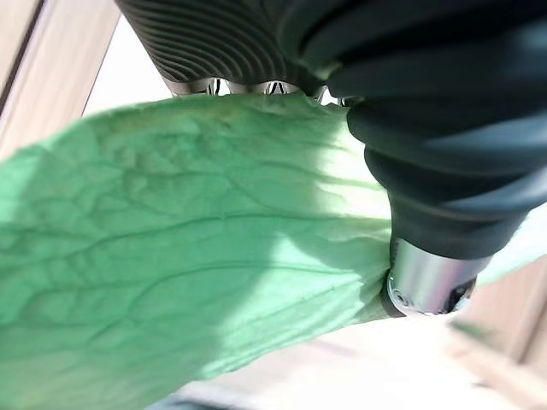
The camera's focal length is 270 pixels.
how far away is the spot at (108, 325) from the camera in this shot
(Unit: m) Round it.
0.09
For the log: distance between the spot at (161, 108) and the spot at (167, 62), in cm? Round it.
3
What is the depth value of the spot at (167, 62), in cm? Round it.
8
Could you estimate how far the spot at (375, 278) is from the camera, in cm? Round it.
10
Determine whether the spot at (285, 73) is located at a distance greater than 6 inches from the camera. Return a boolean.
false
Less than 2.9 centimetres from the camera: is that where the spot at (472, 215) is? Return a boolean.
false
